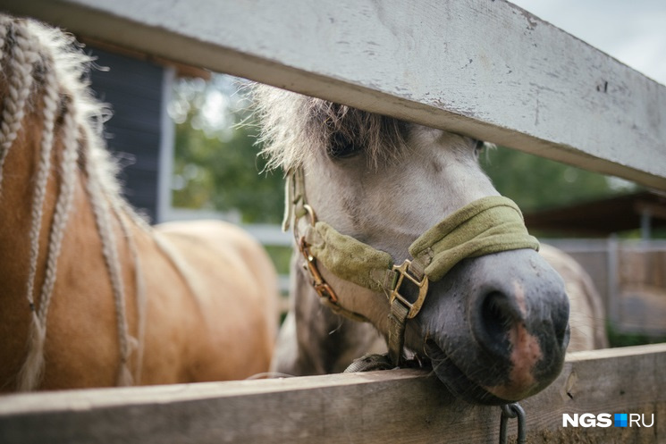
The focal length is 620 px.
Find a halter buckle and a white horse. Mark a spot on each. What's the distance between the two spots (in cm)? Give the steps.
Halter buckle: at (316, 274), depth ~ 65.7 cm
White horse: at (396, 225), depth ~ 58.2 cm
Gap in the image plane ~ 9.3 cm
Depth gap = 65.7 - 58.2 = 7.5 cm
Total distance = sqrt(gap in the image plane**2 + depth gap**2) = sqrt(9.3**2 + 7.5**2) = 11.9 cm
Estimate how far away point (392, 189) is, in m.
0.59
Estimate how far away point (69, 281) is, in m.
0.64
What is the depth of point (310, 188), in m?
0.67
